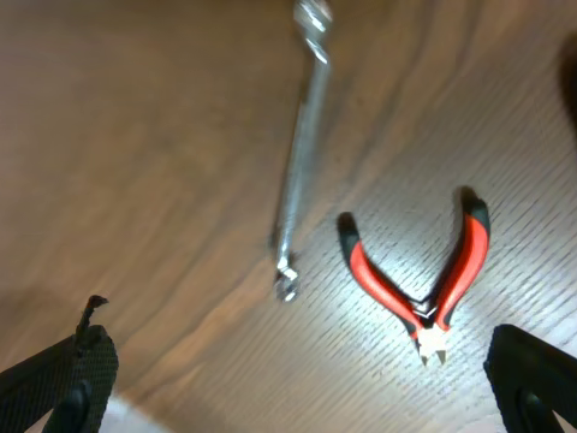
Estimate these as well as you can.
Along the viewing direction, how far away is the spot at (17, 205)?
0.246m
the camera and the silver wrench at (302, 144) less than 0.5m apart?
yes
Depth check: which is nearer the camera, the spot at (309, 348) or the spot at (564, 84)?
the spot at (564, 84)
